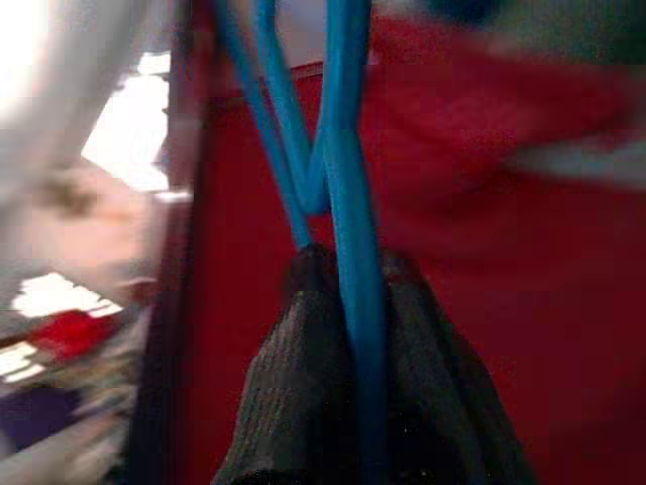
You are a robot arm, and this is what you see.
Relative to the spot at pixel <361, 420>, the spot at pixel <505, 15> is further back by 29.3 inches.
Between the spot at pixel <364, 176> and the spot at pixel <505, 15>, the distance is 36.6 inches.
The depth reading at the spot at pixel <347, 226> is 2.9 inches.
